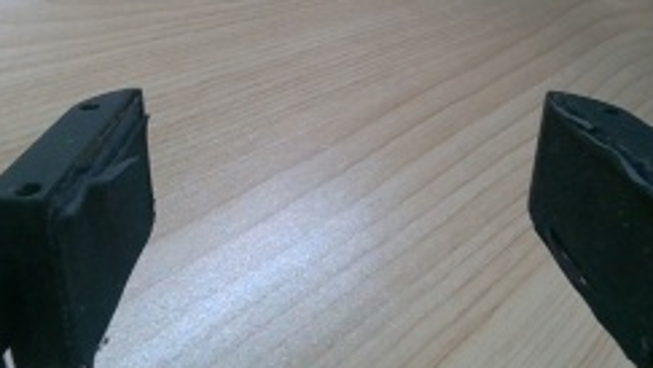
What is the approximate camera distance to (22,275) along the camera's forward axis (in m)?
0.07

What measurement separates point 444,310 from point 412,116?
3.01 inches

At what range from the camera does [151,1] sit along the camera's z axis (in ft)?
0.71

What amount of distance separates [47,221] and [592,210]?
3.05 inches

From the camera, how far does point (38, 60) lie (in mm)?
187

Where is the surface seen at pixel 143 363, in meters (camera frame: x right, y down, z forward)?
(-0.045, 0.044, 0.145)

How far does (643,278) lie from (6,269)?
83mm

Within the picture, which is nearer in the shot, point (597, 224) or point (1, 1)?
point (597, 224)

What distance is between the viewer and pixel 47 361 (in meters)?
0.08

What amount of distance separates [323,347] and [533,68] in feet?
0.55

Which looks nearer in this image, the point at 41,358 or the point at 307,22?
the point at 41,358

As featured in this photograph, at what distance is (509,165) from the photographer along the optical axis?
0.22 metres

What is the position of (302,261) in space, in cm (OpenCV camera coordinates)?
(-0.7, 2.2, 17.3)

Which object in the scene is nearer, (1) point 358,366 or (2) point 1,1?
(1) point 358,366

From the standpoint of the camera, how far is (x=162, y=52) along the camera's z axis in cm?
20.4

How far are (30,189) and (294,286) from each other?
10.3 centimetres

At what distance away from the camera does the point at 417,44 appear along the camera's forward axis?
0.811ft

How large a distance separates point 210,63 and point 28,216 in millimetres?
146

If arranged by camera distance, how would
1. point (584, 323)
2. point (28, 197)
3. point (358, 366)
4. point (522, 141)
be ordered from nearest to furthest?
point (28, 197)
point (358, 366)
point (584, 323)
point (522, 141)

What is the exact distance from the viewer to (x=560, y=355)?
17.9cm

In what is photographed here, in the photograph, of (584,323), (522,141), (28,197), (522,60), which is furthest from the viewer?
(522,60)

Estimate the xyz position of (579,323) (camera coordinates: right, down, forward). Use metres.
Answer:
(0.078, 0.043, 0.187)

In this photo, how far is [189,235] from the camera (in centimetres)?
16.7
